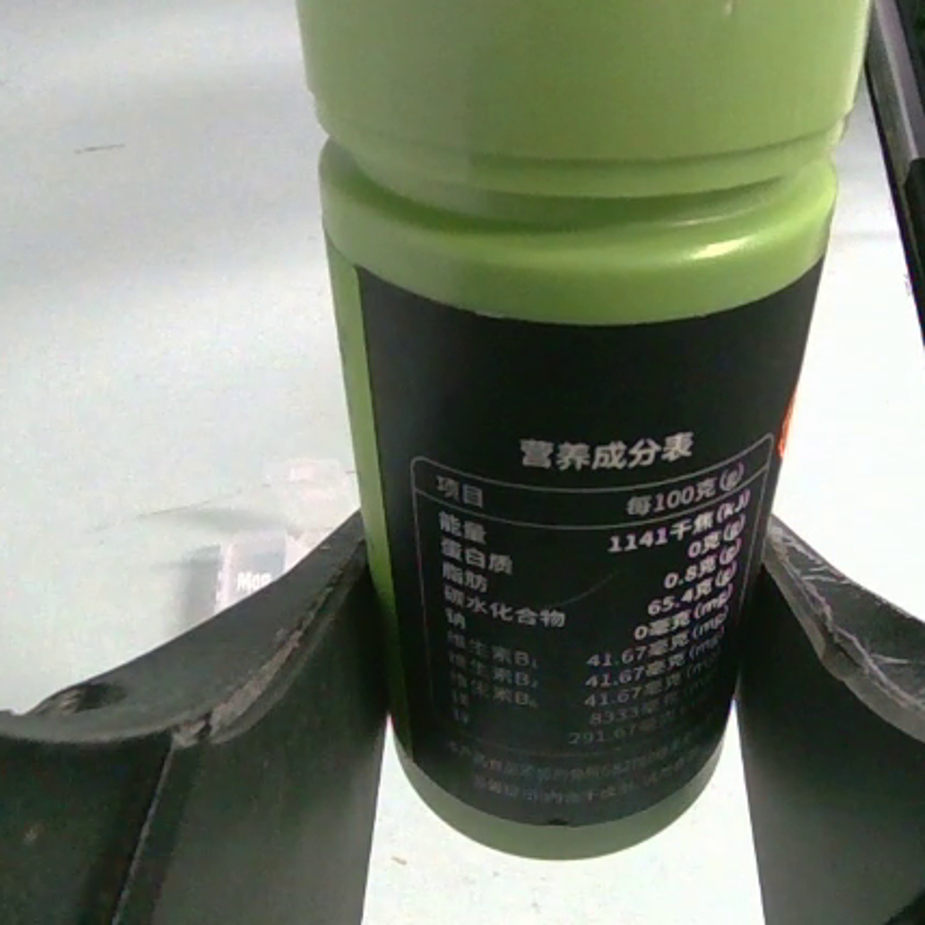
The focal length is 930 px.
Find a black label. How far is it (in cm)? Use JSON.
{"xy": [580, 439], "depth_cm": 8.1}
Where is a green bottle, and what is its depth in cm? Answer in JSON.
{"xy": [586, 44], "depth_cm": 6.2}
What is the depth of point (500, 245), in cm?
7.1
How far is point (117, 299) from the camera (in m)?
0.434
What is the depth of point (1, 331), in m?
0.433
